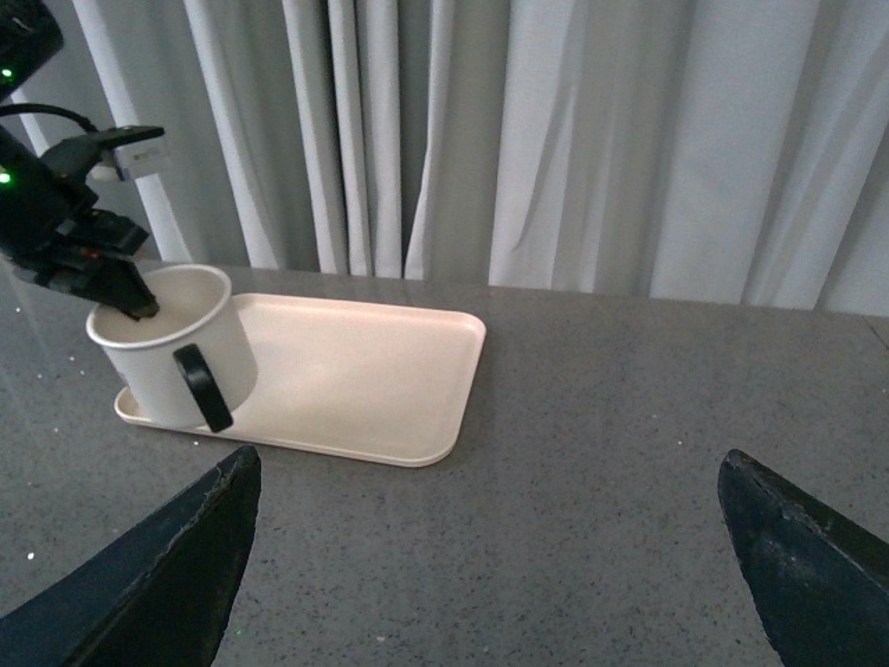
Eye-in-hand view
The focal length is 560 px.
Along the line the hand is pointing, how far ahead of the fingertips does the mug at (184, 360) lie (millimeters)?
Still 226 millimeters.

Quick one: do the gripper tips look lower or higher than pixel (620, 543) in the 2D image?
The gripper tips are higher in the 2D image.

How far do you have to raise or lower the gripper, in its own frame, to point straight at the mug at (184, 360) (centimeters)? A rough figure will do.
You'd move 12 centimeters down.

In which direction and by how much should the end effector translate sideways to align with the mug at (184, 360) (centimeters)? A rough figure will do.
Something like 18 centimeters to the left.

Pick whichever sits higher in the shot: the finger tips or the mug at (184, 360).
In the shot, the mug at (184, 360) appears higher than the finger tips.

